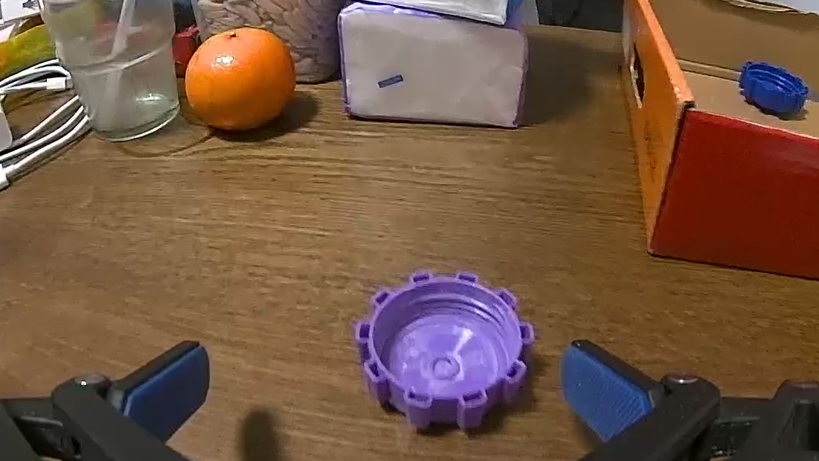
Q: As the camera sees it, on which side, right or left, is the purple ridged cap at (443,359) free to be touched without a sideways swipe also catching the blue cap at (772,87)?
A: left
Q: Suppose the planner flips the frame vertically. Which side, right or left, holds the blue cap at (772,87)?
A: right
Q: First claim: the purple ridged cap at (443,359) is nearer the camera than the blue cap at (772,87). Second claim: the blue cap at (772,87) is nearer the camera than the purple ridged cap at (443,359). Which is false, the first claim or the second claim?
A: the second claim
